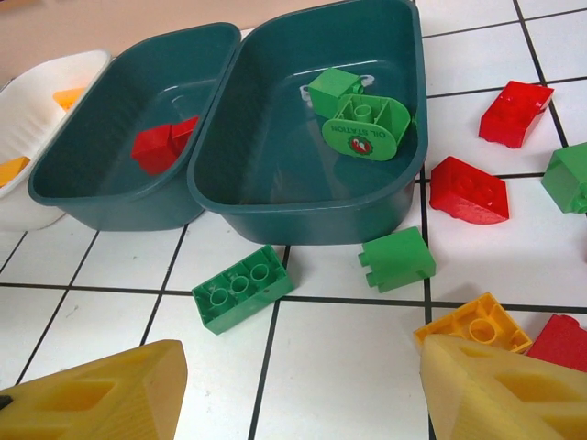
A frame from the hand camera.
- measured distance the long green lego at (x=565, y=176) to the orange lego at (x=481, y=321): 4 in
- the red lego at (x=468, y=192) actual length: 2 in
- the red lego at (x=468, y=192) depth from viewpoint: 9 in
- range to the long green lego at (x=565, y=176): 9 in
